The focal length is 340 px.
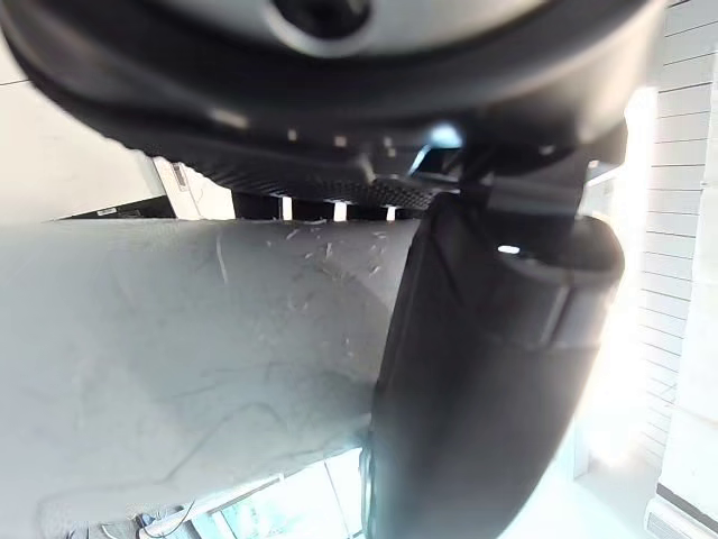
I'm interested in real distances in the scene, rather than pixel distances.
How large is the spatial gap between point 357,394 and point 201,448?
0.036 meters

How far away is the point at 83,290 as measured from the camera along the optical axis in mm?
75

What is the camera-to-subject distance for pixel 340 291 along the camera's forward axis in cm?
9.2

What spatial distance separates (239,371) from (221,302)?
0.017 metres

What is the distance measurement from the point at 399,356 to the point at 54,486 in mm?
72

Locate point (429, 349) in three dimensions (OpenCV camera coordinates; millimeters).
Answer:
(10, 12, 60)

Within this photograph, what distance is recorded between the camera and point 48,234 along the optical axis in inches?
3.00

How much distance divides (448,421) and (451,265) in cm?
2.8

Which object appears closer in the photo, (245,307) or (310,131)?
(310,131)

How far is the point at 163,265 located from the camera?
0.265 feet

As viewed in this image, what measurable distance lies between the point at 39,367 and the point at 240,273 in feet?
0.141

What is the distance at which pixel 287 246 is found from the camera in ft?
0.302

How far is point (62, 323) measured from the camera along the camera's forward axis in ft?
0.237

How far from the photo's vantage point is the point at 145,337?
0.076 m

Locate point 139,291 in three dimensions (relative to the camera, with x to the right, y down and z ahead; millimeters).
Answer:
(-53, 2, 78)

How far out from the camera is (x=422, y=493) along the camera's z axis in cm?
6.7

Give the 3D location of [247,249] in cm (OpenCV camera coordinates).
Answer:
(-3.3, -0.9, 8.8)

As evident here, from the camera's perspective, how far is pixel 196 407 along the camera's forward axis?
76 mm

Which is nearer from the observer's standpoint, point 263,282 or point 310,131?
point 310,131

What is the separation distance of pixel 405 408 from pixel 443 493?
1.8 cm
